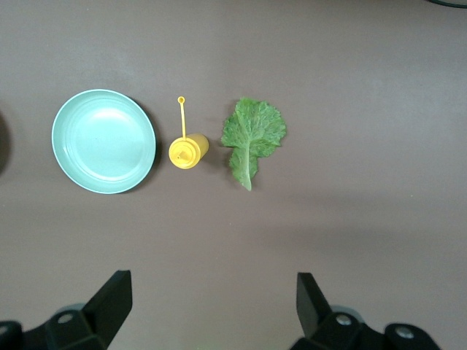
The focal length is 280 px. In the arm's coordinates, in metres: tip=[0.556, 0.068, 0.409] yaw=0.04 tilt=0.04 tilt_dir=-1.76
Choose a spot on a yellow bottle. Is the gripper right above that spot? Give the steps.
Yellow bottle: pixel (188, 151)
Spot straight below the gripper: (229, 174)
Offset right in the picture ≈ -0.057 m
Offset up in the picture ≈ 0.057 m
Picture right, in the arm's axes = (cos(yaw), sin(yaw)) = (cos(0.04), sin(0.04)) = (0.999, 0.040)
Picture up, in the arm's axes = (-sin(yaw), cos(yaw)) = (-0.040, 0.999)
Move = offset right * picture right + offset up * picture up = -0.057 * (0.999, 0.040) + 0.057 * (-0.040, 0.999) = (-0.059, 0.055) m
Target = tip + move = (0.556, 0.068) + (-0.059, 0.055) = (0.497, 0.123) m
Distance to move = sqrt((-0.059)^2 + 0.055^2) = 0.081 m
Lined up (within 0.02 m)? 0.081 >= 0.02, so no
